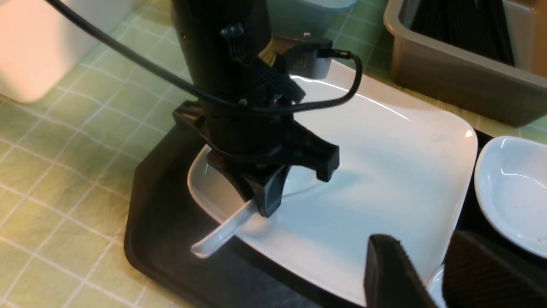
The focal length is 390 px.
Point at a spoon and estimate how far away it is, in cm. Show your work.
Location: (220, 237)
Endpoints: (195, 255), (256, 206)
Apparent size = √((256 - 195)² + (255 - 206)²) = 78 px
True size ≈ 6.4 cm
Distance = focal length × true size / apparent size = 390 × 6.4 / 78 = 32.0 cm
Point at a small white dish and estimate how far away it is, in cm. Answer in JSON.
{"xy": [509, 184], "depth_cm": 40.6}
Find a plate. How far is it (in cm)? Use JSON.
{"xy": [384, 179], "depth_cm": 40.0}
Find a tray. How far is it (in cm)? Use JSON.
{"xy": [162, 222], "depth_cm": 36.0}
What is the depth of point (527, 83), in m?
0.37
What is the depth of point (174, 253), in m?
0.35
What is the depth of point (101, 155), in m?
0.40
